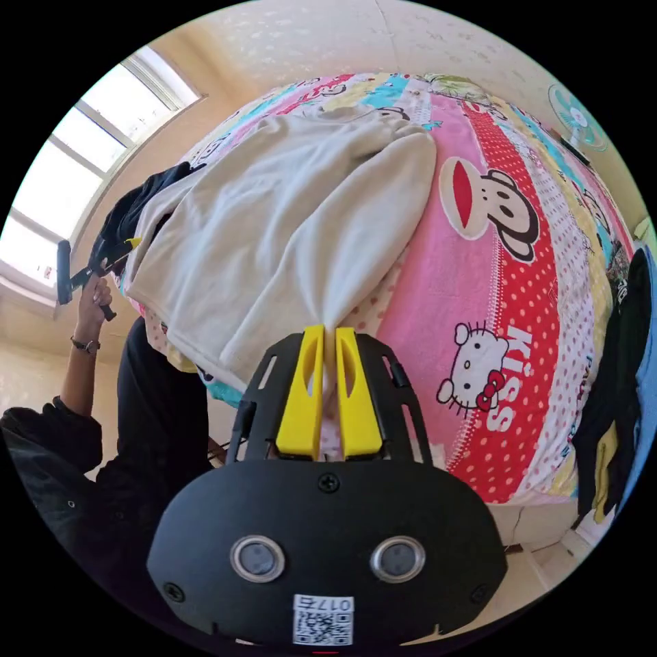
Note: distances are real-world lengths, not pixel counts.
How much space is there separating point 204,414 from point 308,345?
446mm

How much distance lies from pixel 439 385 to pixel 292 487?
13.8 cm

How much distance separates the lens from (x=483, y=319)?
14.0cm

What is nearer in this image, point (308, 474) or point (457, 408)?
point (308, 474)

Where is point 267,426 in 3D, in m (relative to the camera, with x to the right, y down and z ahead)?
(-0.023, 0.033, 0.064)

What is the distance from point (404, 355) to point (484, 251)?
0.151 metres

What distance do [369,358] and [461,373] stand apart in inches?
4.02

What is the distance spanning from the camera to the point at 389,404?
0.236ft

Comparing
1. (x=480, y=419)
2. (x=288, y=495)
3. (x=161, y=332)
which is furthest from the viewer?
(x=161, y=332)

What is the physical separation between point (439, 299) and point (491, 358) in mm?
72

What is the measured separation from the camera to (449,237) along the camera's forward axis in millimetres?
163

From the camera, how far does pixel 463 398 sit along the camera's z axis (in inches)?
5.17

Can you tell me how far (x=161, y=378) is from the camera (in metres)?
0.303

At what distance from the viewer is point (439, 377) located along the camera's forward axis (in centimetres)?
13.9

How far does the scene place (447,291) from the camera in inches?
5.96

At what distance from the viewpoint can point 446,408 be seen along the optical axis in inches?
5.25

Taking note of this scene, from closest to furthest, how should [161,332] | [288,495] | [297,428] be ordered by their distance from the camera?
[288,495] → [297,428] → [161,332]

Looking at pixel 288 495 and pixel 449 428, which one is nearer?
pixel 288 495

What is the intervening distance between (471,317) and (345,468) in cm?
16.5

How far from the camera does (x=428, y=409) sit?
13.7cm

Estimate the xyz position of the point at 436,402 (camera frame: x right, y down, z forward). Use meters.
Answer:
(0.088, 0.055, 0.136)

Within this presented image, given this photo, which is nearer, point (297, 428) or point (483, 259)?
point (297, 428)

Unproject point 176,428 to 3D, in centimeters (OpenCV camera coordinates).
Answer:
(-31.1, 19.2, 29.3)
